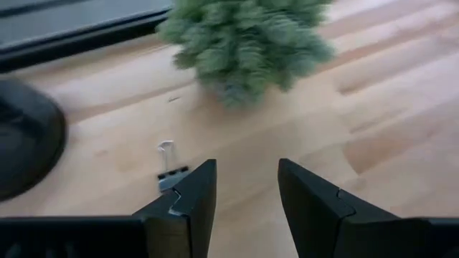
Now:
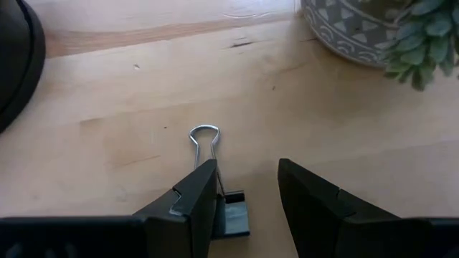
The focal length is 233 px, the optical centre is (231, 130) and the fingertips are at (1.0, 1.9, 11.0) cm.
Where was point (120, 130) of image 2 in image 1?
[119, 153]
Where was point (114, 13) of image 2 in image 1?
[101, 94]
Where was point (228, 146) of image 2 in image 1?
[179, 149]
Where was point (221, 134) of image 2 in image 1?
[173, 144]
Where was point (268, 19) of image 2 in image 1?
[184, 85]
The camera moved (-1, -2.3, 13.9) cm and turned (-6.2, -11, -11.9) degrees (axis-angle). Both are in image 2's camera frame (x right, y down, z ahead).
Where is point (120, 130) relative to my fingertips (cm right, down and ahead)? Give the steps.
Match in image 1: (119, 153)
Lens distortion: small
With the camera's turn undone = (119, 153) rotated by (6.2, 11, 11.9) degrees = (170, 110)
Shift in x = 170 − 120 = 50 px
Pixels from centre = 170 − 231 = -61 px
Depth = (focal length × move right − pixels from centre × move ahead) / shift = (233 × (-1) − (-61) × 13.9) / 50 = (-233 − (-847.9)) / 50 = 614.9 / 50 = 12.3 cm
Right of the camera = (x − centre x) × depth / focal length = (120 − 231) × 12.3 / 233 = -5.9 cm
Down from the camera = (y − centre y) × depth / focal length = (130 − 130) × 12.3 / 233 = 0.0 cm
From the fingertips = (right, down, depth) − fingertips = (-5.9, 0.0, 12.3) − (1.0, 1.9, 11.0) = (-6.9, -1.9, 1.3) cm
Is that point where the fingertips would close? no
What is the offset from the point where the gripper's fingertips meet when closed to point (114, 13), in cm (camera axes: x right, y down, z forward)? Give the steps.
Match in image 1: (101, 94)
Lens distortion: small
With the camera's turn undone = (101, 94) rotated by (6.2, 11, 11.9) degrees = (164, 51)
Shift in x = 164 − 114 = 50 px
Pixels from centre = 164 − 231 = -67 px
Depth = (focal length × move right − pixels from centre × move ahead) / shift = (233 × (-1) − (-67) × 13.9) / 50 = (-233 − (-931.3)) / 50 = 698.3 / 50 = 14.0 cm
Right of the camera = (x − centre x) × depth / focal length = (114 − 231) × 14.0 / 233 = -7.0 cm
Down from the camera = (y − centre y) × depth / focal length = (13 − 130) × 14.0 / 233 = -7.0 cm
From the fingertips = (right, down, depth) − fingertips = (-7.0, -7.0, 14.0) − (1.0, 1.9, 11.0) = (-8.0, -8.9, 3.0) cm
Is that point where the fingertips would close? no
